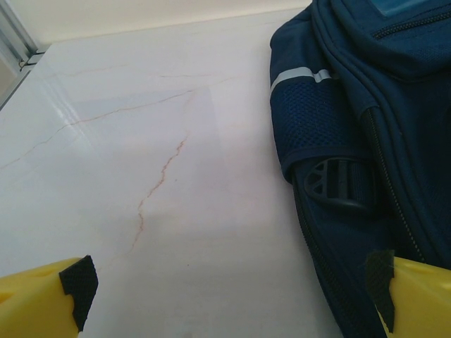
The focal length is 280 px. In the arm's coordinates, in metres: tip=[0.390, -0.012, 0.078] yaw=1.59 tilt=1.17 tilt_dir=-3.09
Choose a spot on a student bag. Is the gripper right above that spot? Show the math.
Student bag: at (366, 105)
Where the gripper would land: (242, 317)
Offset right in the picture ≈ 0.073 m
Offset up in the picture ≈ 0.084 m
Picture right, in the arm's axes = (cos(yaw), sin(yaw)) = (cos(1.59), sin(1.59)) = (-0.019, 1.000)
Picture up, in the arm's axes = (-sin(yaw), cos(yaw)) = (-1.000, -0.019)
Move = offset right * picture right + offset up * picture up = 0.073 * (-0.019, 1.000) + 0.084 * (-1.000, -0.019) = (-0.085, 0.071) m
Target = tip + move = (0.390, -0.012) + (-0.085, 0.071) = (0.305, 0.059) m
Length of the move = sqrt((-0.085)^2 + 0.071^2) = 0.111 m
Lined up (within 0.02 m)? 0.111 >= 0.02, so no
